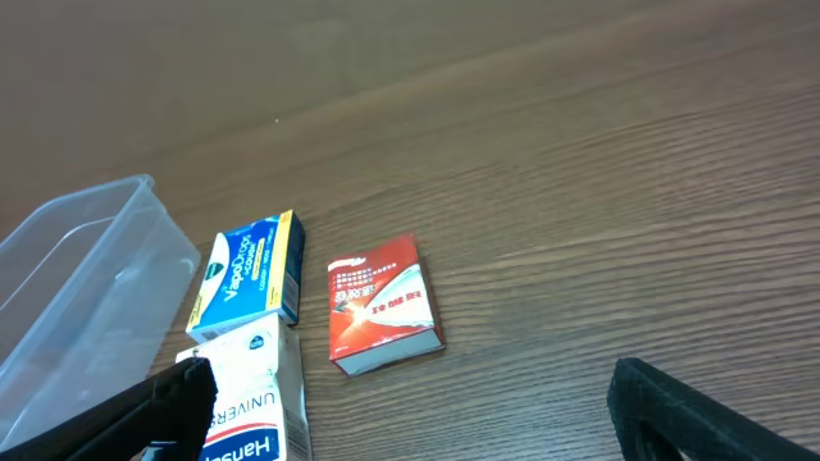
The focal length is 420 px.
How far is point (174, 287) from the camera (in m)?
0.397
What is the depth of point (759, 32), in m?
0.450
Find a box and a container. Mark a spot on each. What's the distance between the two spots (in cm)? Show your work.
Box: pixel (386, 328), depth ≈ 27.4 cm
Container: pixel (100, 258), depth ≈ 31.5 cm
Gap across the image ≈ 22.5 cm
Depth gap = 31.5 − 27.4 = 4.1 cm
Straight-line distance = √(gap across the image² + depth gap²) = √(22.5² + 4.1²) = 22.9 cm
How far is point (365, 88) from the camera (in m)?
0.623
